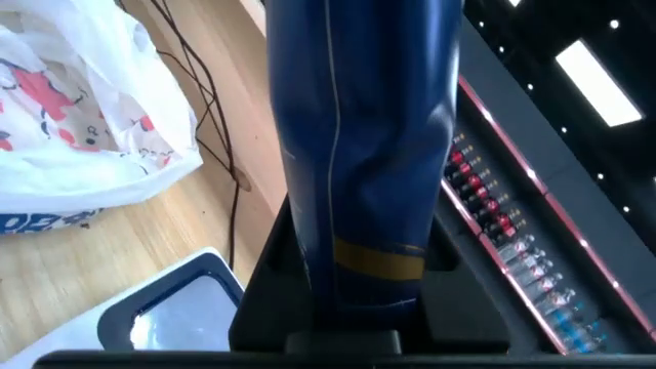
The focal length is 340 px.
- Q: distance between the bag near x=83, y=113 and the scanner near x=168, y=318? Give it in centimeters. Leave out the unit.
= 23.4
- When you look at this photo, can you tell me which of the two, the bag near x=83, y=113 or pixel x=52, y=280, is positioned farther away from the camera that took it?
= bag near x=83, y=113
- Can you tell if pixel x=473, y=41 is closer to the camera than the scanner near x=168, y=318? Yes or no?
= no
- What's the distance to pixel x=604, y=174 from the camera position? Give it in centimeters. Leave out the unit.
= 197.9
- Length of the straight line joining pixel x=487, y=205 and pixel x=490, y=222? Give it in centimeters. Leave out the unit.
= 10.2
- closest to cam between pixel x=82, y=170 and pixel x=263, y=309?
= pixel x=263, y=309
